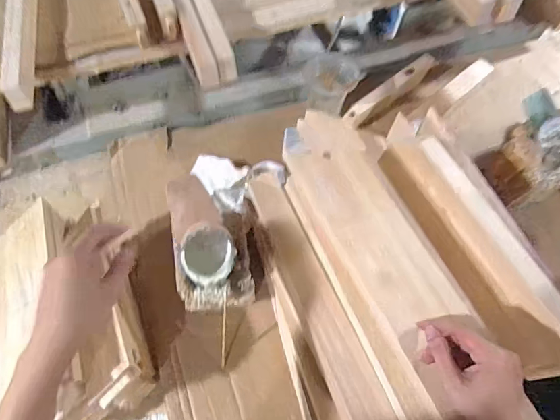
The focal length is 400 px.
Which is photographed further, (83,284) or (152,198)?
(152,198)

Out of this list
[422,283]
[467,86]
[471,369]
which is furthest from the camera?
[467,86]

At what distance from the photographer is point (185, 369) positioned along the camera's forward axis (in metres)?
0.681

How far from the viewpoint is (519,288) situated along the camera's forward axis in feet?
1.816

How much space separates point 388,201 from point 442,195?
0.338ft

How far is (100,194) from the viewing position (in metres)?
0.819

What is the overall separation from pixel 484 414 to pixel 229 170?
23.97 inches

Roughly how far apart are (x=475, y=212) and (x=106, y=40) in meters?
0.692

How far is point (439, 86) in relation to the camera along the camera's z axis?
1.000 metres

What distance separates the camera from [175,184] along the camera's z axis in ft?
1.959

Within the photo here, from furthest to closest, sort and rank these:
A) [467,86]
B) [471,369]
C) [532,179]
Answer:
1. [467,86]
2. [532,179]
3. [471,369]

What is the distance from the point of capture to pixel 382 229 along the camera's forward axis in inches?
21.96

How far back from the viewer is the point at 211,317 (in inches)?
28.48

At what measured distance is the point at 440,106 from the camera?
1.001m

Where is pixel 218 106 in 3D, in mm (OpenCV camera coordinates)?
(-140, -231, 885)

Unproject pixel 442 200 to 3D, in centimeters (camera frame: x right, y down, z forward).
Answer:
(24.5, -1.4, 62.9)

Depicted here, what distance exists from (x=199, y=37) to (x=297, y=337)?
1.673 feet

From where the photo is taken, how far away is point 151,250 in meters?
0.773

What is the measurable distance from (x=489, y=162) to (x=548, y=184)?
150 mm

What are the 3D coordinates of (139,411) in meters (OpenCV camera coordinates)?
(-0.234, 0.335, 0.639)

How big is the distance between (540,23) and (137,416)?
1.295m

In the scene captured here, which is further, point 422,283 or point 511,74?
point 511,74

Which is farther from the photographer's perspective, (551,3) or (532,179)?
(551,3)
